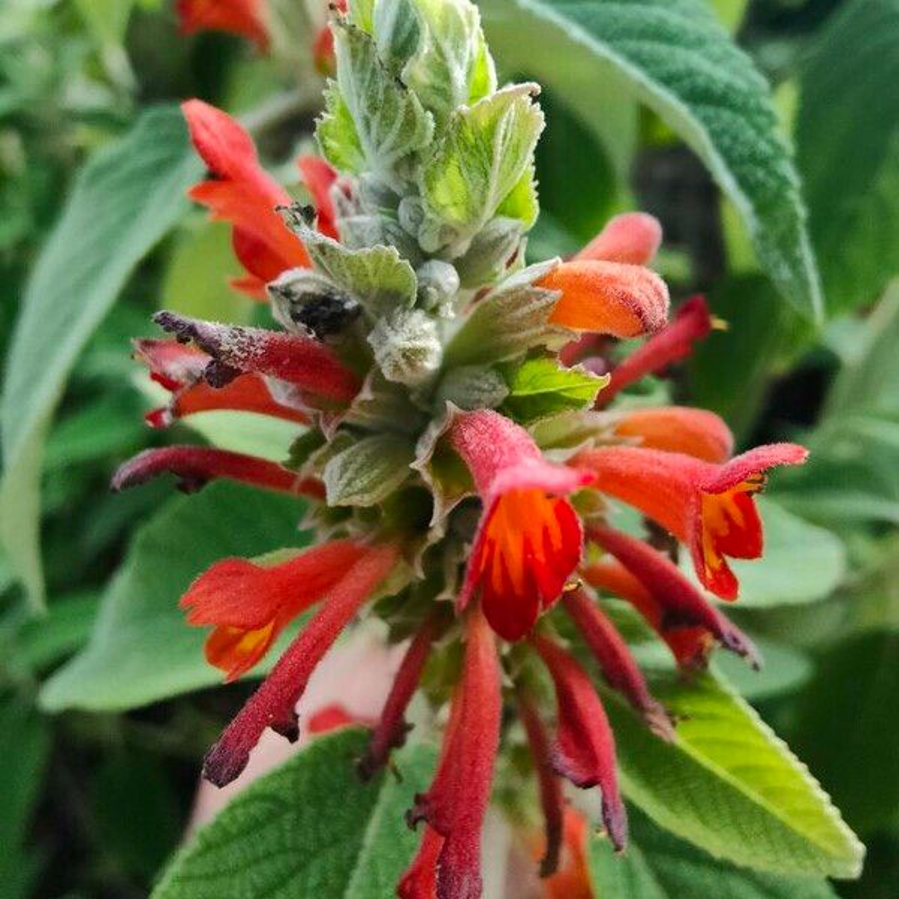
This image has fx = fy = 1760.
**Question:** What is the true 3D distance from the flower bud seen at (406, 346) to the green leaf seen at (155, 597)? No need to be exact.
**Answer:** around 7 centimetres

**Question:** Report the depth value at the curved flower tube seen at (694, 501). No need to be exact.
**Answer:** around 17 centimetres

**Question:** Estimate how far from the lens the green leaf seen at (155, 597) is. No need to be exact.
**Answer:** around 23 centimetres

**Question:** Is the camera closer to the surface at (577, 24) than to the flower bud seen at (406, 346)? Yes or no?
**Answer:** no

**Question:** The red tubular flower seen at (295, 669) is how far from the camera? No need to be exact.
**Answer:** around 17 centimetres

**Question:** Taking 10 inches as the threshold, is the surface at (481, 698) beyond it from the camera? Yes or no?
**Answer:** no

